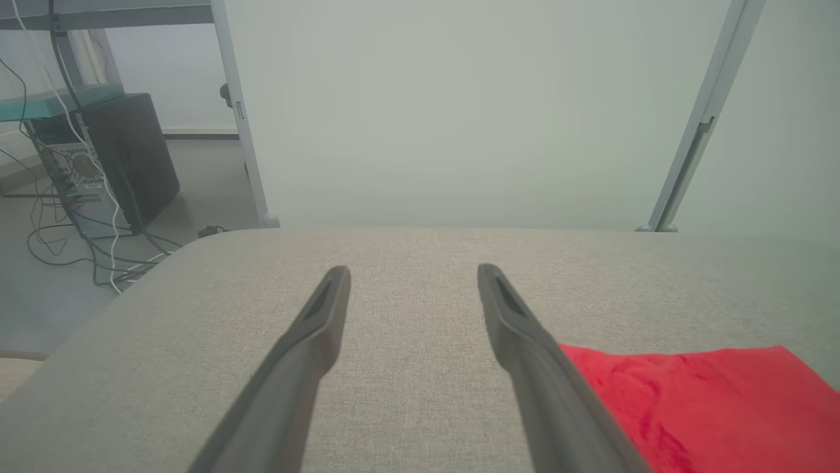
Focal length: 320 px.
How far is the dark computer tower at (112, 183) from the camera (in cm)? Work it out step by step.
Physical size ≈ 45.6 cm
Edge pixels: (87, 106), (129, 232)
Size in the image = √((129 - 87)² + (232 - 106)²) = 133 px
Distance = focal length × physical size / size in the image = 320 × 45.6 / 133 = 109.7 cm
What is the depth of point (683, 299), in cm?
32.8
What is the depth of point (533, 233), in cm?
46.6
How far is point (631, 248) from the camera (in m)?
0.427
